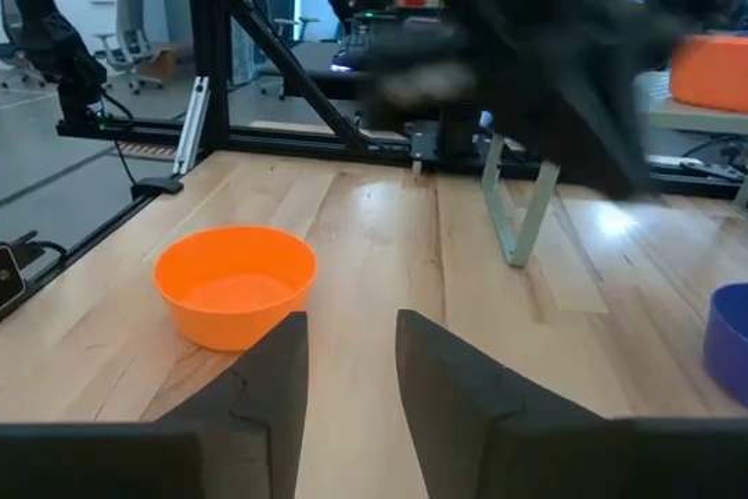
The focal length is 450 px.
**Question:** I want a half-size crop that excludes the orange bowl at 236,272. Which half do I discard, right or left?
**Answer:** left

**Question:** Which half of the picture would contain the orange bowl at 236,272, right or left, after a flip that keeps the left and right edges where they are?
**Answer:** left

